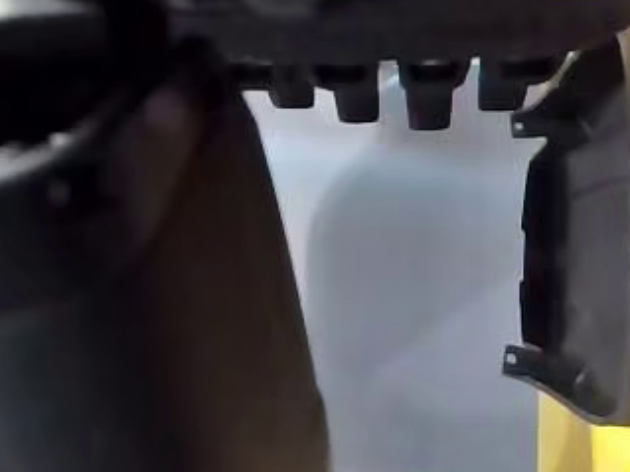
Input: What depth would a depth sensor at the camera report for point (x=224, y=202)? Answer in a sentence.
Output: It's about 6.2 cm away.
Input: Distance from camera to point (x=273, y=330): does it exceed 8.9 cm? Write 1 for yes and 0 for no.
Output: 0
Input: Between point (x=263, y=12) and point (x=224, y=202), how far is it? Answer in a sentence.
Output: That's roughly 2.1 cm.
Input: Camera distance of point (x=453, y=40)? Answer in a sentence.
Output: It's about 7.1 cm away.
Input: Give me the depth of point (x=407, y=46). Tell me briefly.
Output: Somewhere near 7.2 cm.
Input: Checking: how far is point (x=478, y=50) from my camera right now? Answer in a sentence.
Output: Point (x=478, y=50) sits about 7.4 cm away.
